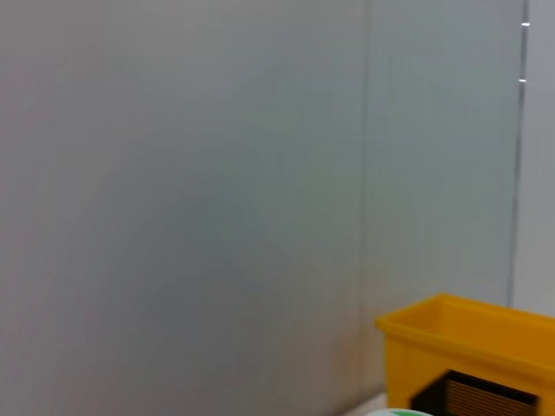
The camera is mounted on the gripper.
Looking through the camera, point 476,400 is about 42.5 centimeters away.
As the crow flies, point 38,161 to point 119,144 is 5.7 centimeters.
The distance from the camera to point 38,161 comes out to 33.7 centimeters.
Judging by eye, point 294,15 is 48.4 centimeters from the camera.
In the real scene, point 476,400 and point 442,152 are separated by 36.2 centimeters, point to point.
In this image, point 361,114 is behind point 119,144 by roughly 19.5 centimeters.
